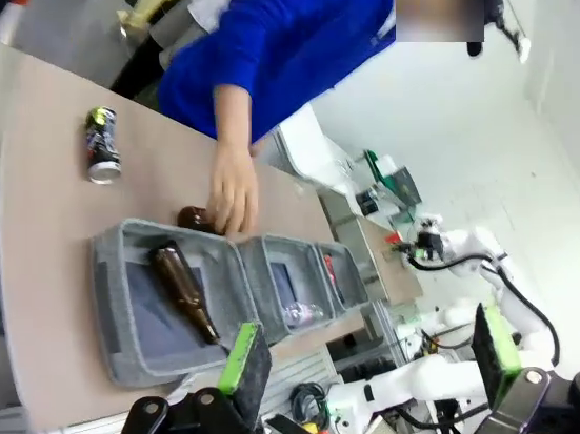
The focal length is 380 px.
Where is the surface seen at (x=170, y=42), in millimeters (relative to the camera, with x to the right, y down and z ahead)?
(-548, -791, 1554)

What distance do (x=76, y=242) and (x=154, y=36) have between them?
139.5 centimetres

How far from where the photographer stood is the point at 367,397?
107.0cm

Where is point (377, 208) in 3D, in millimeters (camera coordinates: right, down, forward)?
(559, -55, 2407)

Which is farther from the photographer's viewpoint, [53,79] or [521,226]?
[521,226]

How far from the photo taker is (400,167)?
2.67 metres

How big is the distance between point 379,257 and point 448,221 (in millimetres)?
1739

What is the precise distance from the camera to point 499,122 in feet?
11.59

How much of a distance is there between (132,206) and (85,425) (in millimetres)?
378

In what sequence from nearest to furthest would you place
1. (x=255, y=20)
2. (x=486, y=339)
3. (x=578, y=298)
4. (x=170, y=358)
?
1. (x=486, y=339)
2. (x=170, y=358)
3. (x=255, y=20)
4. (x=578, y=298)

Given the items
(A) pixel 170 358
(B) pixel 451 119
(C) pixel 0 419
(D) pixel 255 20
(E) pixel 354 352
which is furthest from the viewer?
(B) pixel 451 119

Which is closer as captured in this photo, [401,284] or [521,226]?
[401,284]

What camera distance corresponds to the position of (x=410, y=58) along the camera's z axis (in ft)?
9.40

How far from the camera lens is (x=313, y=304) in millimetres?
989

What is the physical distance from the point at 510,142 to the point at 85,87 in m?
3.90

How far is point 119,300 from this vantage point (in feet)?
1.51

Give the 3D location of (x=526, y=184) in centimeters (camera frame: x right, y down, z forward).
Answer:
(234.4, -33.1, 327.9)

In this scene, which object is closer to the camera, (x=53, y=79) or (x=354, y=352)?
(x=53, y=79)

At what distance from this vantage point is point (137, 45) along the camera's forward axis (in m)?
2.26

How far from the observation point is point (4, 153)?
17.37 inches

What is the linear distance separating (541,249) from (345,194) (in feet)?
7.83

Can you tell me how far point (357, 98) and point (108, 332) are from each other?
3120 mm

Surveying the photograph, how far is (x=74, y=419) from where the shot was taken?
37.5 cm
